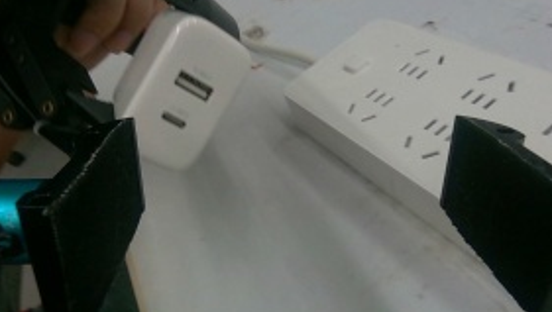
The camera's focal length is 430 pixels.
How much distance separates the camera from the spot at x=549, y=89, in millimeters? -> 198 millimeters.
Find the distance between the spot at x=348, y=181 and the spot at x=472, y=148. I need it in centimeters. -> 13.9 centimeters.
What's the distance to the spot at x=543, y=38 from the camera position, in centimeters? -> 26.2 centimeters.
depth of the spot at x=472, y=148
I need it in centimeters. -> 10.4 centimeters.
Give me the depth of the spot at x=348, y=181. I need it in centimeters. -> 24.2 centimeters.
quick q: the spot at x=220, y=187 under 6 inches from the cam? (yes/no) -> No.
